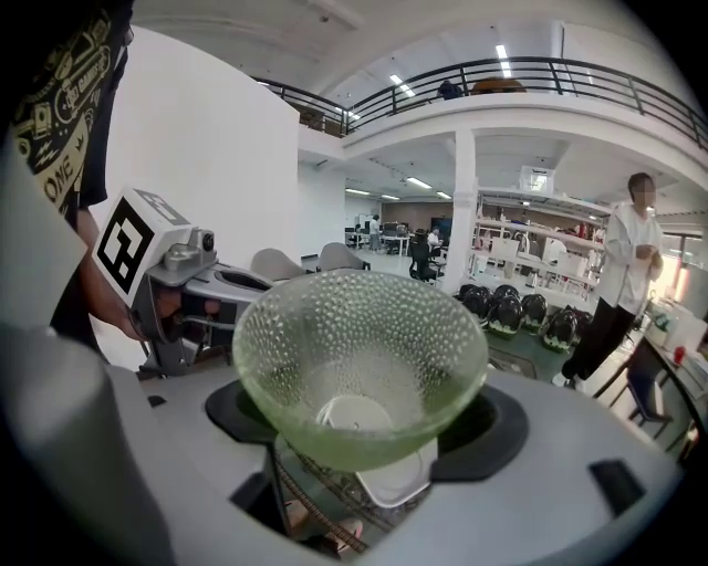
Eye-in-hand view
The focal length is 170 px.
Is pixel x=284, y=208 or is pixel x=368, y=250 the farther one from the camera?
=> pixel x=368, y=250
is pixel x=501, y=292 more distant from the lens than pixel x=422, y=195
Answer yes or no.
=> no
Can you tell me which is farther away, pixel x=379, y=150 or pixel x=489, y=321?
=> pixel x=379, y=150
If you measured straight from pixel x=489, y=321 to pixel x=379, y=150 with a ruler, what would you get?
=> 318 cm
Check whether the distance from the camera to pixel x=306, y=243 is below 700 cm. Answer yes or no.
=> yes
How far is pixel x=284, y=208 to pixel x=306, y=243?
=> 340 cm
